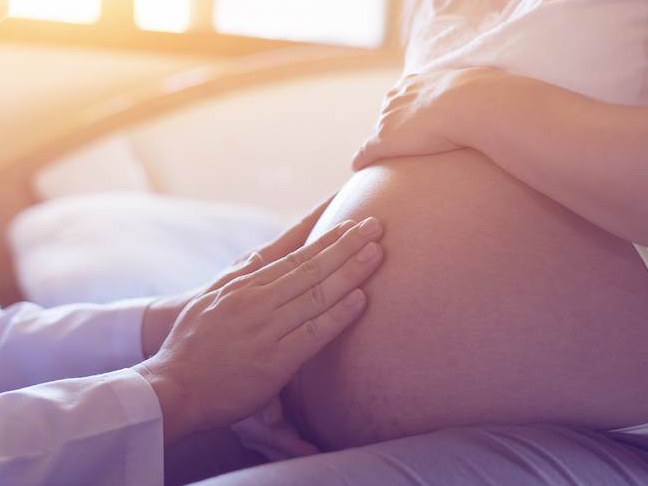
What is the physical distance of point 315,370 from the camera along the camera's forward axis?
79cm

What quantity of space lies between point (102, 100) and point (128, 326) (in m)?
1.33

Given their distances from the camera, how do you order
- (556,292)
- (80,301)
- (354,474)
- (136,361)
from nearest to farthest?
(354,474), (556,292), (136,361), (80,301)

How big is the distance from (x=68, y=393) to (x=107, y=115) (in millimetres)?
1461

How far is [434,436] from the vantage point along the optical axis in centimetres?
66

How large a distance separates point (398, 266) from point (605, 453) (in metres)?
0.23

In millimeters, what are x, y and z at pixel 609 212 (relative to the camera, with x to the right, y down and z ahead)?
(222, -24, 657)

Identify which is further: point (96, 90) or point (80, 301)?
point (96, 90)

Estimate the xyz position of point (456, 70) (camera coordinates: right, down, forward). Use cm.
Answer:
(13, -17, 82)

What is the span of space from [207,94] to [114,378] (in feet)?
5.12

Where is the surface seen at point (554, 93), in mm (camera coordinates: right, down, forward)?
(191, -124, 701)

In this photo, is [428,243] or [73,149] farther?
[73,149]

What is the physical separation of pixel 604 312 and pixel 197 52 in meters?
1.86

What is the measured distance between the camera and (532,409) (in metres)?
0.70

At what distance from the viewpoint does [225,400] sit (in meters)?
0.74

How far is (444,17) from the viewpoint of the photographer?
94cm

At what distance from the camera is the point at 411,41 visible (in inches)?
39.6

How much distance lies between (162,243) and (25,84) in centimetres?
76

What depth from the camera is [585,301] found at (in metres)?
0.69

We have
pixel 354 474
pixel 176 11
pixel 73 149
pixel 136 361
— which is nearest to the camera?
pixel 354 474

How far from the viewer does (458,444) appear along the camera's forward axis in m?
0.64

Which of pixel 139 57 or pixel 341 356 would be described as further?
pixel 139 57

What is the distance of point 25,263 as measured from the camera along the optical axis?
1.63 meters
